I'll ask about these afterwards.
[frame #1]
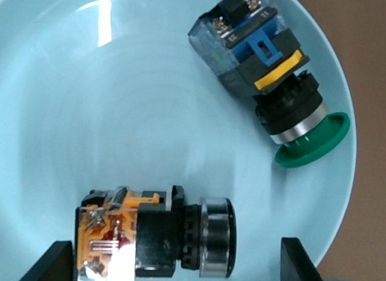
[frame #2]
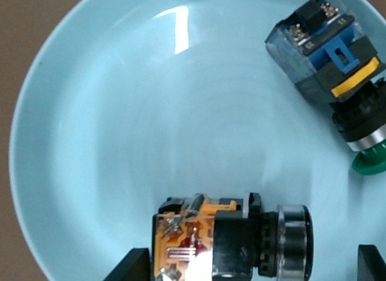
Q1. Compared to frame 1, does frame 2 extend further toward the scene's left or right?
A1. left

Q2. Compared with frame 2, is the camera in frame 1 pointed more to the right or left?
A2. right

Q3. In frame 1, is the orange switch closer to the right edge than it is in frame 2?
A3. no

